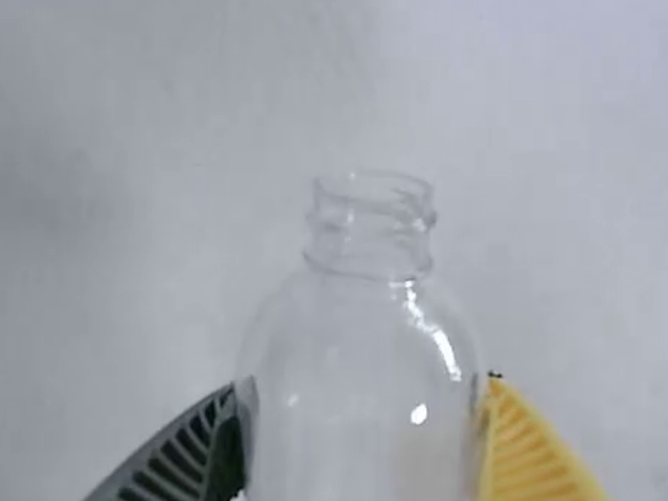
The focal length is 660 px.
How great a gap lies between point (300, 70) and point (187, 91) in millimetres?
36

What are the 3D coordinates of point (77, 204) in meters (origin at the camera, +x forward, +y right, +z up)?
(0.198, -0.077, 0.014)

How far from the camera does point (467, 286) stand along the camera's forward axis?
0.219 meters

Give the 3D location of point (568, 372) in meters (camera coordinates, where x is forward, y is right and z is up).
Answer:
(0.225, 0.080, -0.042)

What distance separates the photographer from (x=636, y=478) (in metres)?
0.229

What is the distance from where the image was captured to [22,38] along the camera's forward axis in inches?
7.77

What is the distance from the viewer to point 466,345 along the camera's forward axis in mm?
219

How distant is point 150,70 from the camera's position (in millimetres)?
204

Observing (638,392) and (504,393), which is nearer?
(504,393)

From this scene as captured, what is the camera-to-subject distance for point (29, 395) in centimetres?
19.4

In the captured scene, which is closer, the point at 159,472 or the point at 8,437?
the point at 159,472

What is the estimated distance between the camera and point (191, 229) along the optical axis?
0.205 metres

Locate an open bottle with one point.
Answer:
(360, 326)

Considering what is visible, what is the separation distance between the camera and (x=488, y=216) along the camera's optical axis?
0.726 feet

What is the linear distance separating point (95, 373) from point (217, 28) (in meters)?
0.113

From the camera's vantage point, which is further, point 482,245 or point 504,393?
point 482,245

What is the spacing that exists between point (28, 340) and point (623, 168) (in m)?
0.202

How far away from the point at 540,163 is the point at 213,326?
122mm
